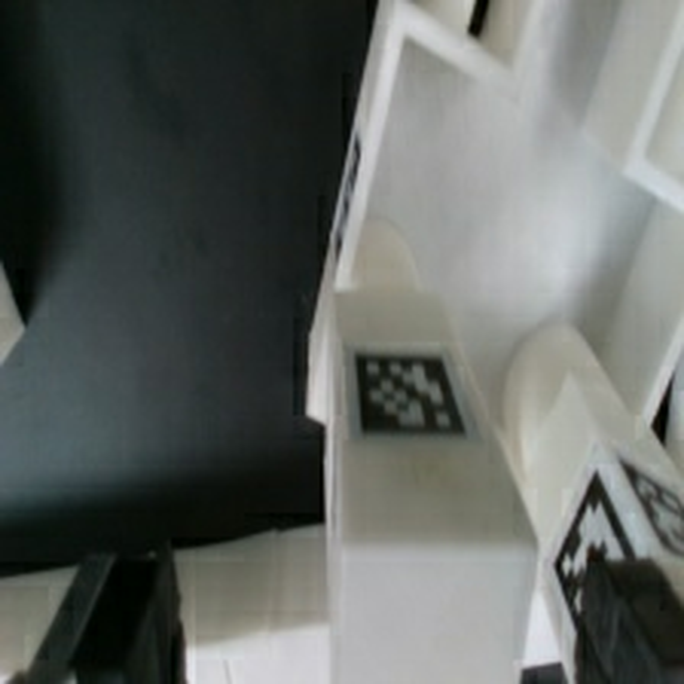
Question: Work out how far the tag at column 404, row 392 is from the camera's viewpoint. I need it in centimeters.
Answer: around 9.7 centimeters

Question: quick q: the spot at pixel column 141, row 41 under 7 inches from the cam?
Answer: yes

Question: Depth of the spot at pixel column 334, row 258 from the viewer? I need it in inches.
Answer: around 5.5 inches

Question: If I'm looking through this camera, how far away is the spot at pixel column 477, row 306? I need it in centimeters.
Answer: around 16.4 centimeters

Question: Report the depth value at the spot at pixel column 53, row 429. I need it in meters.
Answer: around 0.175 meters

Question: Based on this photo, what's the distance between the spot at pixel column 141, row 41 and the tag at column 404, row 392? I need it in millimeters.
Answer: around 101 millimeters

